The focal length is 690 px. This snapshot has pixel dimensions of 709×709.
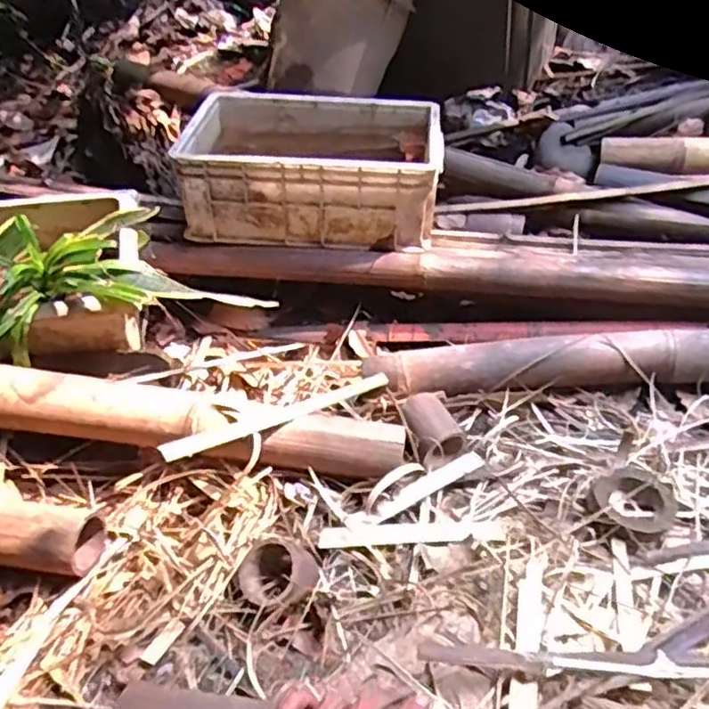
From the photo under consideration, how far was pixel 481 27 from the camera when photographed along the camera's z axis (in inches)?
52.09

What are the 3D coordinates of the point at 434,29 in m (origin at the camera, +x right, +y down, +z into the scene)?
(0.150, -0.609, 1.295)

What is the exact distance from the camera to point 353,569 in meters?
0.806

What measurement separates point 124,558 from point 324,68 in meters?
0.932

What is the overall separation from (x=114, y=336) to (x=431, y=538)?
0.553 meters

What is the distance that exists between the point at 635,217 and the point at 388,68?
0.540 metres

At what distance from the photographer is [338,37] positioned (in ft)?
4.156

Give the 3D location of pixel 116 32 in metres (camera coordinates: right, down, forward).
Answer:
(-0.623, -0.842, 1.806)

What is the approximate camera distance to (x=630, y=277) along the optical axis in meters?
0.987

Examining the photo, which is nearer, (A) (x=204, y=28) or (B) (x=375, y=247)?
(B) (x=375, y=247)

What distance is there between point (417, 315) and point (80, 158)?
0.789 m

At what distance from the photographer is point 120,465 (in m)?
0.940

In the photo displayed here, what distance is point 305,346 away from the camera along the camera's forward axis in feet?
3.662

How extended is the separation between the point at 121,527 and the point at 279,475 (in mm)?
218

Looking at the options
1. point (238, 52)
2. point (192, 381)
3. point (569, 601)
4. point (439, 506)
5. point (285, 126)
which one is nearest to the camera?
point (569, 601)

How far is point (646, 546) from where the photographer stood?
786 mm

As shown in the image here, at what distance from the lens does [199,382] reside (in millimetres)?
1082

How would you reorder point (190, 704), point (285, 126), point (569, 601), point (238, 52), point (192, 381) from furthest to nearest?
1. point (238, 52)
2. point (285, 126)
3. point (192, 381)
4. point (569, 601)
5. point (190, 704)

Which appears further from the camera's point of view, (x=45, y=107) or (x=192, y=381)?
(x=45, y=107)

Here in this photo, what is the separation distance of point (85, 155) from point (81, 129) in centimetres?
13.8

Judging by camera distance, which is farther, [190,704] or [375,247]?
[375,247]

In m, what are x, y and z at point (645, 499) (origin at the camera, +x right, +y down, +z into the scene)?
(0.347, 0.173, 0.823)

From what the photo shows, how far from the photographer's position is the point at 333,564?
32.10 inches
